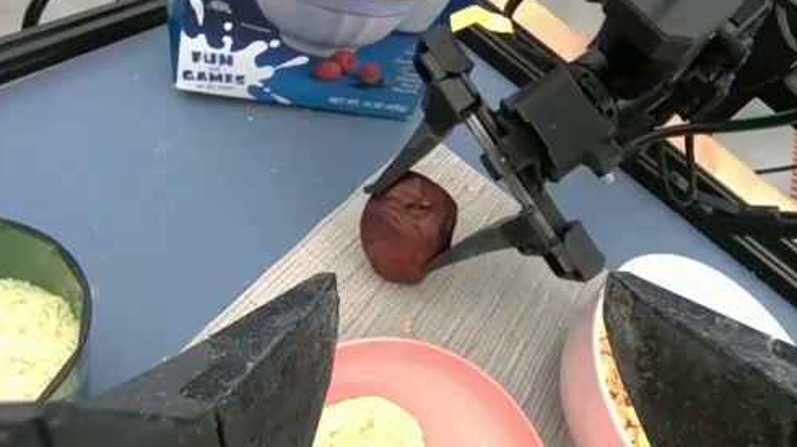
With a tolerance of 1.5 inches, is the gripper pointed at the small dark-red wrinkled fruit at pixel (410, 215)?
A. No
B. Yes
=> A
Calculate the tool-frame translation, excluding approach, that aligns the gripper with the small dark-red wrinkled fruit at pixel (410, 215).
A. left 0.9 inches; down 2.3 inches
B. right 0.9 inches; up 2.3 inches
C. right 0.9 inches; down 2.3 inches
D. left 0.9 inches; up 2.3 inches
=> A
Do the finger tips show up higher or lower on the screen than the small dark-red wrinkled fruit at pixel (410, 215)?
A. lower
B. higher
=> A
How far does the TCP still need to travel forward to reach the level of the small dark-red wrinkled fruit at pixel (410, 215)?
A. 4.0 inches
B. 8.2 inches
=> B
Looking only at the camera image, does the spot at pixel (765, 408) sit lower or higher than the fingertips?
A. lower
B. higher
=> A
